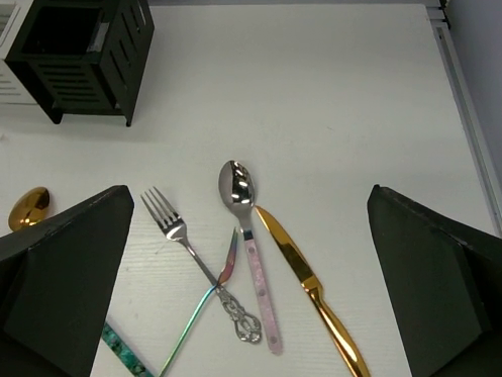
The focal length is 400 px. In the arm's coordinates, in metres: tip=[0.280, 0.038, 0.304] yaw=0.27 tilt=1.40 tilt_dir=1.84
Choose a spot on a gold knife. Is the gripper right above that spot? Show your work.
Gold knife: at (306, 277)
Where the gripper would land: (255, 311)
Error right in the image ≈ 0.055 m
Error up in the image ≈ 0.034 m
Image right, in the arm's axes = (cos(yaw), sin(yaw)) = (cos(0.27), sin(0.27)) = (0.964, 0.267)
Image up, in the arm's axes = (-sin(yaw), cos(yaw)) = (-0.267, 0.964)
Move = error right × image right + error up × image up = 0.055 × (0.964, 0.267) + 0.034 × (-0.267, 0.964) = (0.044, 0.047) m
Goal = tip + move = (0.280, 0.038) + (0.044, 0.047) = (0.324, 0.085) m
Length of the move = √(0.044² + 0.047²) = 0.064 m
Lined up (within 0.02 m)? 0.064 ≥ 0.02, so no
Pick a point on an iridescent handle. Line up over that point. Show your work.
Iridescent handle: at (195, 316)
Where the gripper would land: (255, 311)
Error right in the image ≈ -0.063 m
Error up in the image ≈ -0.005 m
Image right, in the arm's axes = (cos(yaw), sin(yaw)) = (cos(0.27), sin(0.27)) = (0.964, 0.267)
Image up, in the arm's axes = (-sin(yaw), cos(yaw)) = (-0.267, 0.964)
Move = error right × image right + error up × image up = -0.063 × (0.964, 0.267) + (-0.005) × (-0.267, 0.964) = (-0.059, -0.022) m
Goal = tip + move = (0.280, 0.038) + (-0.059, -0.022) = (0.221, 0.016) m
Length of the move = √((-0.059)² + (-0.022)²) = 0.063 m
Already lined up (within 0.02 m)? 0.063 ≥ 0.02, so no
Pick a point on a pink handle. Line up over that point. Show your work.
Pink handle: at (237, 186)
Where the gripper would land: (255, 311)
Error right in the image ≈ -0.019 m
Error up in the image ≈ 0.132 m
Image right, in the arm's axes = (cos(yaw), sin(yaw)) = (cos(0.27), sin(0.27)) = (0.964, 0.267)
Image up, in the arm's axes = (-sin(yaw), cos(yaw)) = (-0.267, 0.964)
Move = error right × image right + error up × image up = -0.019 × (0.964, 0.267) + 0.132 × (-0.267, 0.964) = (-0.054, 0.122) m
Goal = tip + move = (0.280, 0.038) + (-0.054, 0.122) = (0.226, 0.160) m
Length of the move = √((-0.054)² + 0.122²) = 0.133 m
Already lined up (within 0.02 m)? 0.133 ≥ 0.02, so no
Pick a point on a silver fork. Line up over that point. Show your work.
Silver fork: at (185, 247)
Where the gripper would land: (255, 311)
Error right in the image ≈ -0.079 m
Error up in the image ≈ 0.068 m
Image right, in the arm's axes = (cos(yaw), sin(yaw)) = (cos(0.27), sin(0.27)) = (0.964, 0.267)
Image up, in the arm's axes = (-sin(yaw), cos(yaw)) = (-0.267, 0.964)
Move = error right × image right + error up × image up = -0.079 × (0.964, 0.267) + 0.068 × (-0.267, 0.964) = (-0.094, 0.044) m
Goal = tip + move = (0.280, 0.038) + (-0.094, 0.044) = (0.186, 0.082) m
Length of the move = √((-0.094)² + 0.044²) = 0.104 m
Already lined up (within 0.02 m)? 0.104 ≥ 0.02, so no
